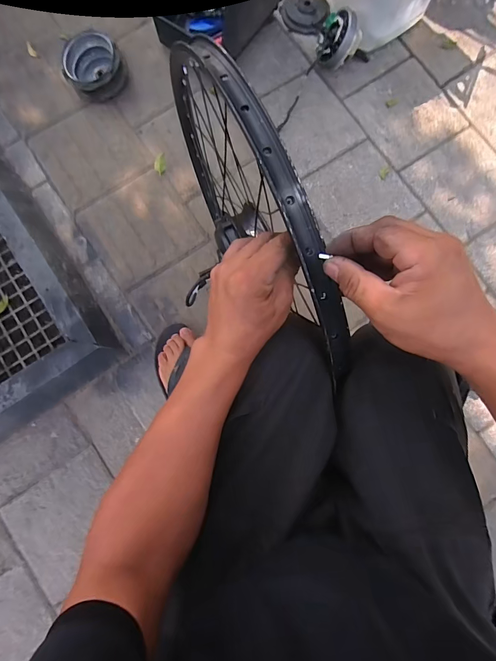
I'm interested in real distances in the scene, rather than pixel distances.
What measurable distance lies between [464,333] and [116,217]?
0.835 metres

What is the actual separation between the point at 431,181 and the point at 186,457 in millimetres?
911

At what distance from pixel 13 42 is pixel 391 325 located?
1.243 m

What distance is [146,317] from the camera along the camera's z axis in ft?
2.776

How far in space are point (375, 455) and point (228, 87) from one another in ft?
1.264

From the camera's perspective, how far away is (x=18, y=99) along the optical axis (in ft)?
2.906

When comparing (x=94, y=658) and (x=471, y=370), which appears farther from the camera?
(x=471, y=370)

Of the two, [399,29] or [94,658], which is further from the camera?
[399,29]

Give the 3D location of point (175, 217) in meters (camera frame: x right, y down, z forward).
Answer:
(-0.182, -0.284, 0.874)

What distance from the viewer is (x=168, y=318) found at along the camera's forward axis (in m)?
0.847

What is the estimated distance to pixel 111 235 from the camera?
85.9 centimetres

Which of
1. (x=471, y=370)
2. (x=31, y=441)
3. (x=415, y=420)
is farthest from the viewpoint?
(x=31, y=441)

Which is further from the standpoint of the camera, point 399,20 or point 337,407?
point 399,20

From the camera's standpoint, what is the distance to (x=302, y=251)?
31.9cm

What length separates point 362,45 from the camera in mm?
887

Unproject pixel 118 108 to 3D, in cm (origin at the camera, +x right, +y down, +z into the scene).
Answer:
(-33.1, -56.8, 89.3)

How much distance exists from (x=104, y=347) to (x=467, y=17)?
127.0 centimetres

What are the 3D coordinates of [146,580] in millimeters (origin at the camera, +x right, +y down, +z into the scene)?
(-82, 201, 280)

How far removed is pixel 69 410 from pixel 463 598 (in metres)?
0.790

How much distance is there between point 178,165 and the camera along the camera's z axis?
88.6cm

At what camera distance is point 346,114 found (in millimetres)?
906

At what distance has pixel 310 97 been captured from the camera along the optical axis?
2.974 ft

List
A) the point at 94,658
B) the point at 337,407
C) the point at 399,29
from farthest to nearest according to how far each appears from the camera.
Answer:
the point at 399,29, the point at 337,407, the point at 94,658
